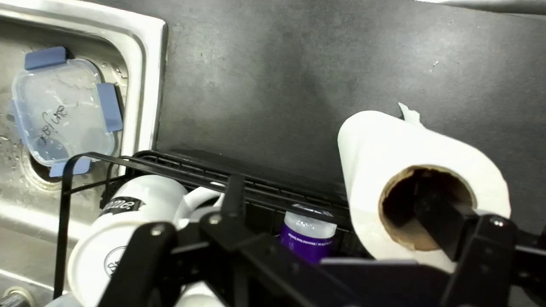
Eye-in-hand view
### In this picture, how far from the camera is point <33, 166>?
0.576 meters

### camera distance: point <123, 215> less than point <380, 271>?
no

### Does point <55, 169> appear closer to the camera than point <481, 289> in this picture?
no

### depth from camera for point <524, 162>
0.320 meters

